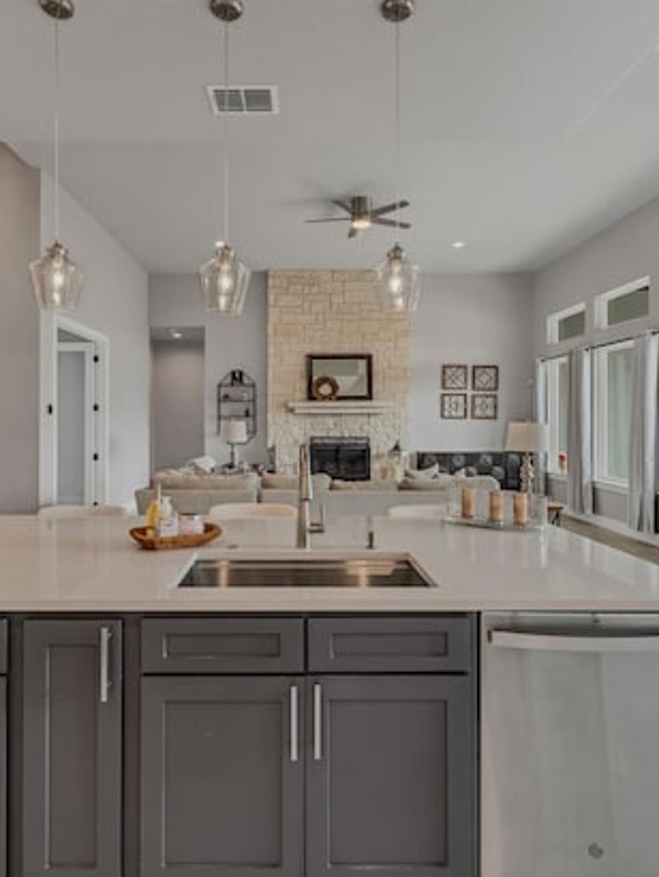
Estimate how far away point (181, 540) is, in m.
2.229
